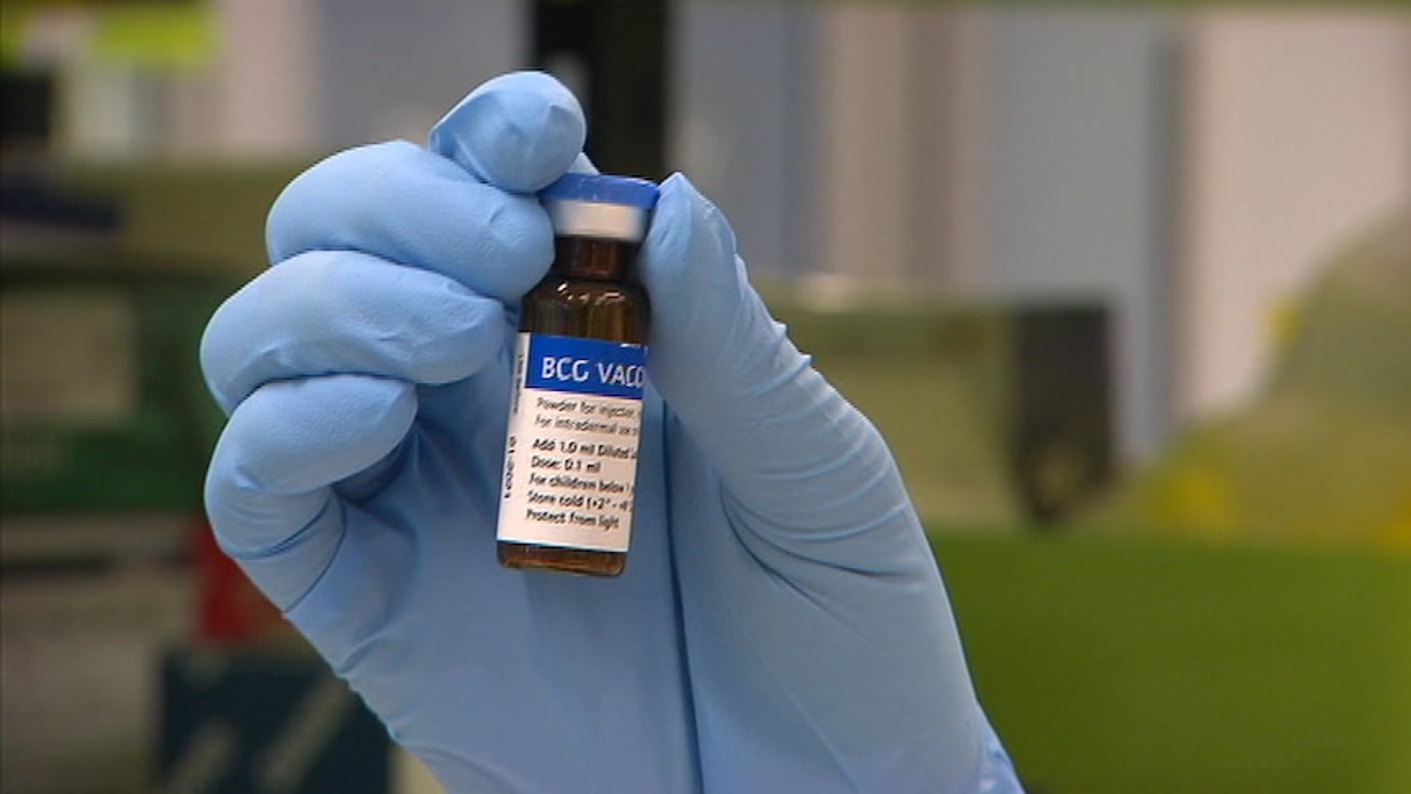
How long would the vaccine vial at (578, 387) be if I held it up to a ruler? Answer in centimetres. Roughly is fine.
It's 4 centimetres long.
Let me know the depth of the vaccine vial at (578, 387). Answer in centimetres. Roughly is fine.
It's about 30 centimetres away.
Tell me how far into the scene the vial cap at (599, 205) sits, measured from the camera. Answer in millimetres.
It's 312 millimetres away.
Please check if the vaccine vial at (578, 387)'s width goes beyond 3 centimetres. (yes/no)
No.
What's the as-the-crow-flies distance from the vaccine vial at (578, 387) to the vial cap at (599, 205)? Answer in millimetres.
About 22 millimetres, straight-line.
